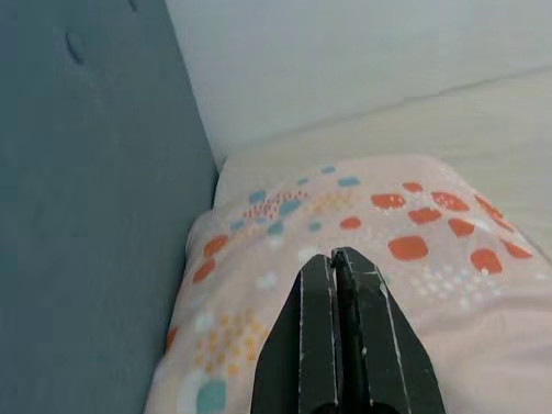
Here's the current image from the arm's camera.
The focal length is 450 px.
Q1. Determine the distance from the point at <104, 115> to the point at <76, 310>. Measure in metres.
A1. Approximately 0.162 metres

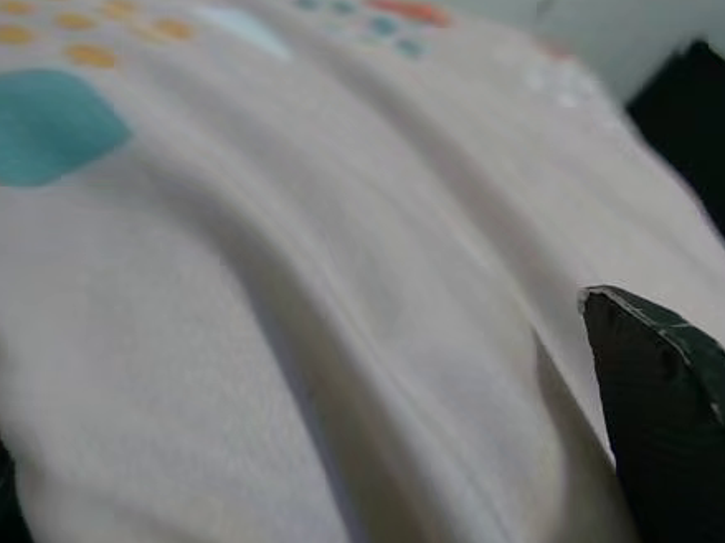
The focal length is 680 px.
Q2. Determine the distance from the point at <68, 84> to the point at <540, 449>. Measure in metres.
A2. Approximately 0.087 metres

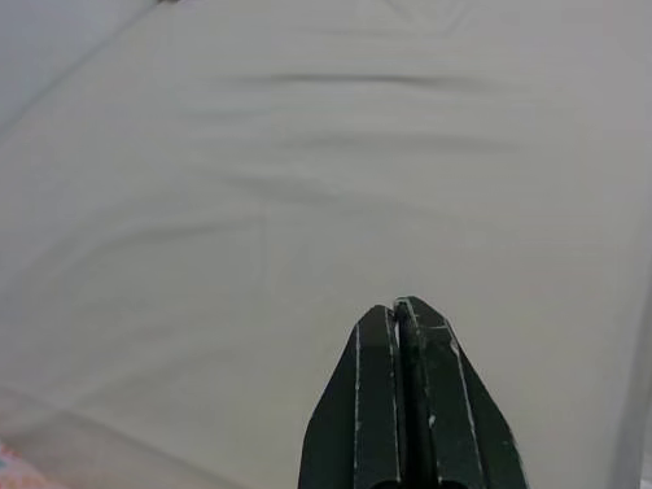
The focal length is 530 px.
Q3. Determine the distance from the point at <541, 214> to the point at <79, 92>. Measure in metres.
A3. Approximately 0.720 metres

